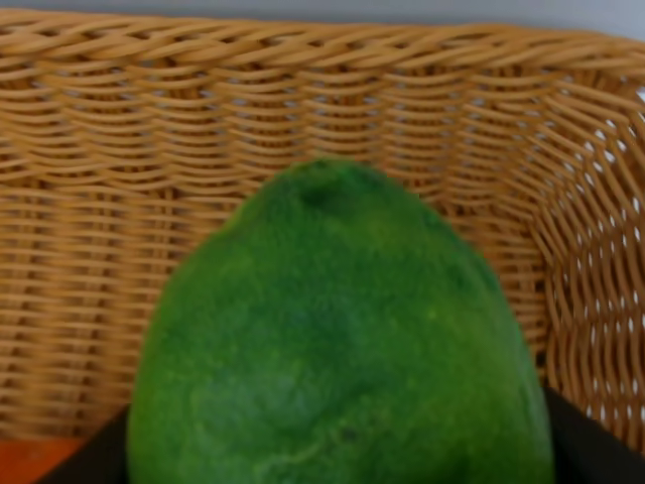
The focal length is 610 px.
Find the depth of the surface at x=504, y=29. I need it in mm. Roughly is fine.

193 mm

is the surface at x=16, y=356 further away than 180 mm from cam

yes

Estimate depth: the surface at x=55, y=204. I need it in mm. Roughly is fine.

249 mm

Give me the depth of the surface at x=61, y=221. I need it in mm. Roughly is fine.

247 mm

